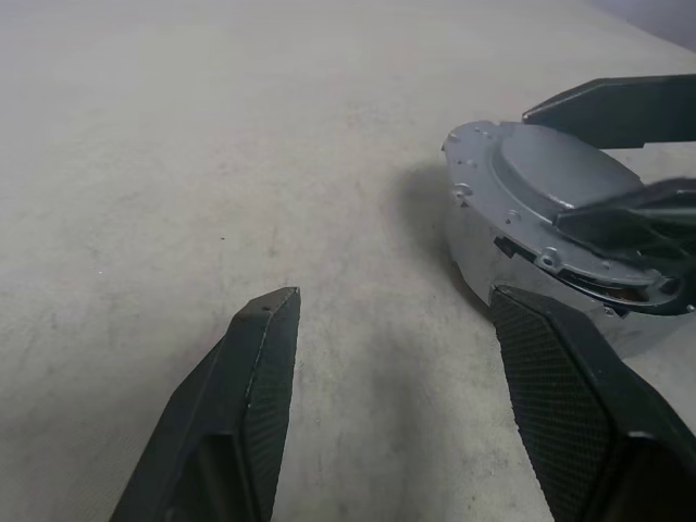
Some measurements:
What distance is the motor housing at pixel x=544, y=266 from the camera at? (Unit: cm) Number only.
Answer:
11.8
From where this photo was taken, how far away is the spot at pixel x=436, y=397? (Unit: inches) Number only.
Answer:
4.8
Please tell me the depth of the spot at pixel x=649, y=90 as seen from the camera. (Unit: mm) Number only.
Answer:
153
